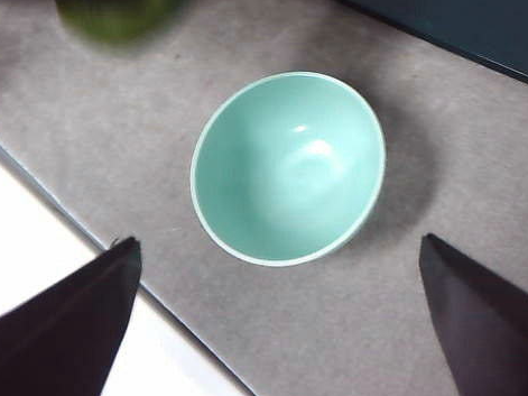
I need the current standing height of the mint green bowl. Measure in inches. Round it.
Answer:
2 inches
